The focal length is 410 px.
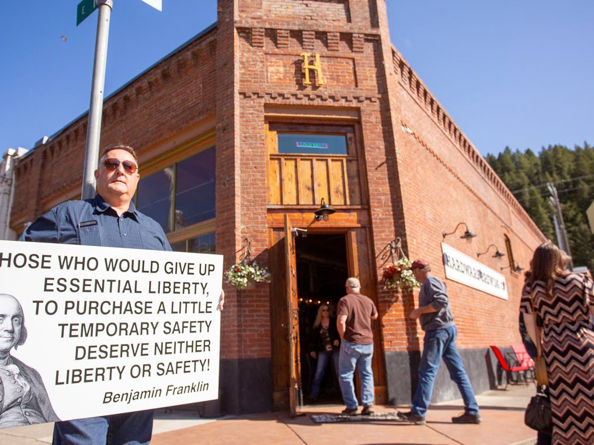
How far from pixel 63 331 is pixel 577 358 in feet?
11.5

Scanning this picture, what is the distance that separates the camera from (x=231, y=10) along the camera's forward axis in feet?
27.2

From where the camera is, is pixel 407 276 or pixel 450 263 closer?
pixel 407 276

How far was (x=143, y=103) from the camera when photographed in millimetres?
9940

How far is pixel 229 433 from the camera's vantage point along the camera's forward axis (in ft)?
16.1

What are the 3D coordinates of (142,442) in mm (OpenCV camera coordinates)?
(-790, 1128, 2090)

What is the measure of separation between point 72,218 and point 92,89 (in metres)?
1.87

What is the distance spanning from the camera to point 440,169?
10503 mm

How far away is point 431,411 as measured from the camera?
19.9 feet

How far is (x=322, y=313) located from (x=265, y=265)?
1.56 metres

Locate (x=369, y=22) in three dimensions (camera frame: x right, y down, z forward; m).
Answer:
(1.54, -4.27, 8.75)

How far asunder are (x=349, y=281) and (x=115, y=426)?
4.39 metres

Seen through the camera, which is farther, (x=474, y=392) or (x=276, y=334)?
(x=474, y=392)

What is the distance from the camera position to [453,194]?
430 inches

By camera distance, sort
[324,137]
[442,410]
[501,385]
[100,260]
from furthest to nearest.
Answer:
1. [501,385]
2. [324,137]
3. [442,410]
4. [100,260]

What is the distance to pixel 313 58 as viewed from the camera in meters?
8.25

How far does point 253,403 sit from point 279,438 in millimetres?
1843

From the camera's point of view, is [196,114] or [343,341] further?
[196,114]

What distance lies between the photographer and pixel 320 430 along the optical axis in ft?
15.6

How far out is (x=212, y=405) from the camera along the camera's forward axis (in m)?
6.12

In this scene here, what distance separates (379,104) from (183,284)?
6.90 metres

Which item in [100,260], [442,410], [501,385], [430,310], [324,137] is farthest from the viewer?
[501,385]

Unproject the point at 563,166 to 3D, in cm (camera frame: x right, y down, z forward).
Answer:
(4113, -863, 6402)
